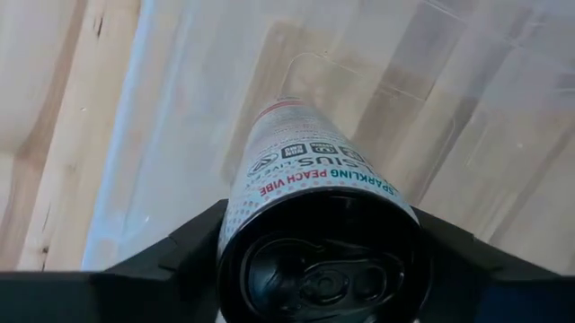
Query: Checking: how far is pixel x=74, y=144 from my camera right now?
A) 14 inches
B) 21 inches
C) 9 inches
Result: C)
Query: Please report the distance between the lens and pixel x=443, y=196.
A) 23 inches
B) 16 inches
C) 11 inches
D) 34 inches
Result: C)
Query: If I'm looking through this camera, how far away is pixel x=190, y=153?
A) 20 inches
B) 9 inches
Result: B)
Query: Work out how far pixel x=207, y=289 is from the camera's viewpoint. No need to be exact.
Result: 3 inches
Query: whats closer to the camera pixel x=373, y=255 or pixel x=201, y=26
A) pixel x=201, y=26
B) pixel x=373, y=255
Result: B)
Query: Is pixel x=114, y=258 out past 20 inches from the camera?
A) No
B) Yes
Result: A)
